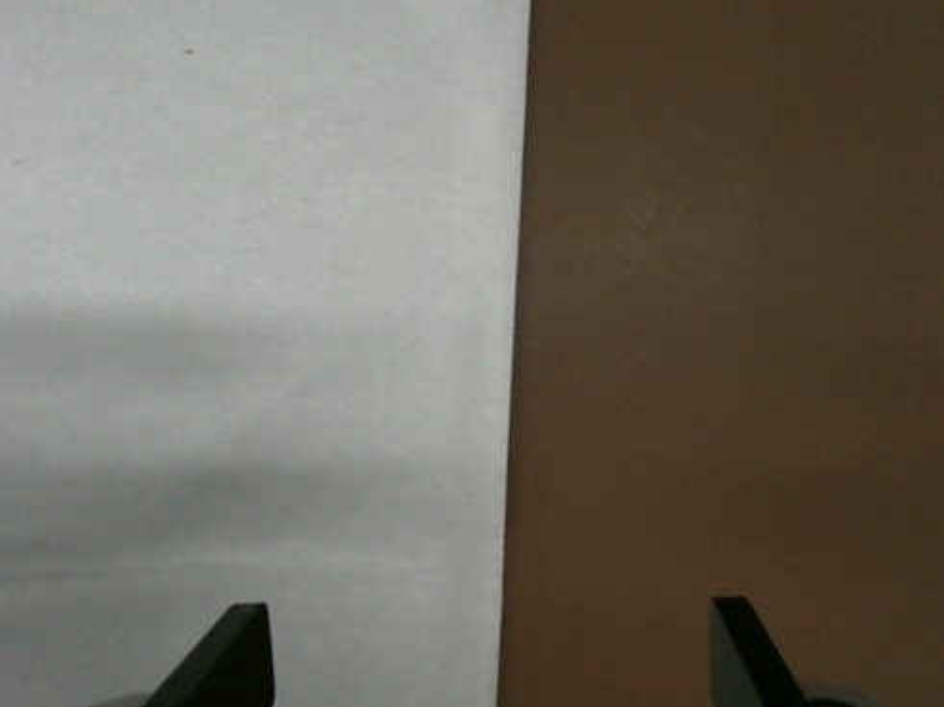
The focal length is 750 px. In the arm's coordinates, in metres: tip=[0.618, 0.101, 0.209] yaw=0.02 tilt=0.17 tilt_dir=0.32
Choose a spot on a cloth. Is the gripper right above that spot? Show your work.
Cloth: pixel (223, 104)
Where the gripper would land: (448, 431)
Offset right in the picture ≈ -0.101 m
Offset up in the picture ≈ 0.159 m
Picture right, in the arm's axes = (cos(yaw), sin(yaw)) = (cos(0.02), sin(0.02)) = (1.000, 0.020)
Picture up, in the arm's axes = (-sin(yaw), cos(yaw)) = (-0.020, 1.000)
Move = offset right · picture right + offset up · picture up = -0.101 · (1.000, 0.020) + 0.159 · (-0.020, 1.000) = (-0.104, 0.157) m
Target = tip + move = (0.618, 0.101) + (-0.104, 0.157) = (0.514, 0.258) m
Length of the move = √((-0.104)² + 0.157²) = 0.188 m
Lined up (within 0.02 m)? 0.188 ≥ 0.02, so no
